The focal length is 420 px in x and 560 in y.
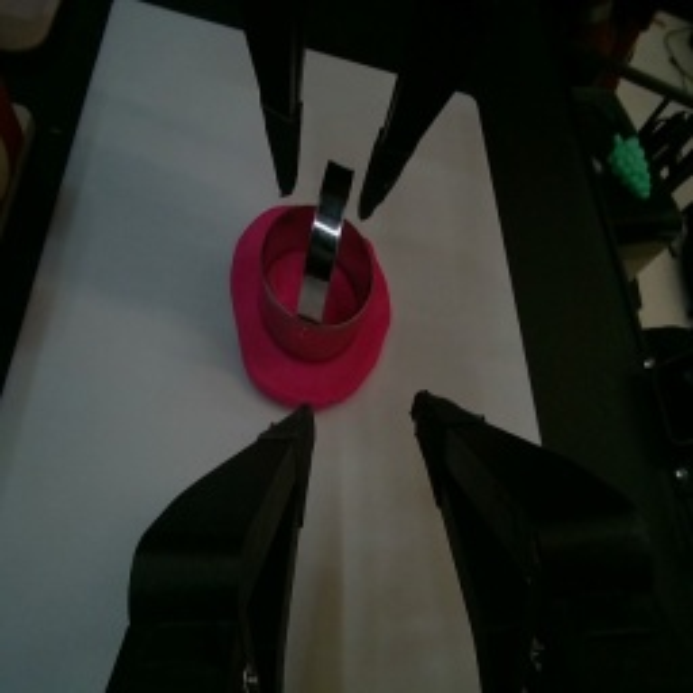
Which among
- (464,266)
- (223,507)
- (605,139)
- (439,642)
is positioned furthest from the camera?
(605,139)

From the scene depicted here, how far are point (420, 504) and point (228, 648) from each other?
164 millimetres

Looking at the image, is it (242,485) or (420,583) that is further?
(420,583)

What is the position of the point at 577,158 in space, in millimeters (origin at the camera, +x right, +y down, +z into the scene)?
(214, -137, 393)

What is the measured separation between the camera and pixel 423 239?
0.954ft

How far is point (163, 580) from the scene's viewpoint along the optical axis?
2.75 inches

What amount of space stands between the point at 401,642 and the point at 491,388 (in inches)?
4.94

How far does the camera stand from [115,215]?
0.22 m

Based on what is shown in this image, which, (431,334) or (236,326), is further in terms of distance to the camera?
(431,334)

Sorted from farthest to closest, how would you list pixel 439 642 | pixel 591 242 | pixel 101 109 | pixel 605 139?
pixel 605 139, pixel 591 242, pixel 101 109, pixel 439 642

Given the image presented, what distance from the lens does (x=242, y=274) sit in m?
0.23

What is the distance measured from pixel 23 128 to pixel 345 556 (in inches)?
8.97

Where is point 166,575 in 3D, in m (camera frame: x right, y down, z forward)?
(-0.031, 0.028, 0.070)

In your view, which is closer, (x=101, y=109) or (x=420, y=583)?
(x=420, y=583)

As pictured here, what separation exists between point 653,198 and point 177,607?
0.86 m

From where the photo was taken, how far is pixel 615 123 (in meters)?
0.75

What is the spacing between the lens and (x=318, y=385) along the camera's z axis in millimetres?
218

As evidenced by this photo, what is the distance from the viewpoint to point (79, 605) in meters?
0.16

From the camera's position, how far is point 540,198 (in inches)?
13.88

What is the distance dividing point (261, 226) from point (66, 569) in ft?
0.51

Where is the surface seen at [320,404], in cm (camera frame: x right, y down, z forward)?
(-1.5, 2.0, 21.7)

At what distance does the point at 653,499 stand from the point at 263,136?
309 millimetres

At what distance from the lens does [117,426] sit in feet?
0.62
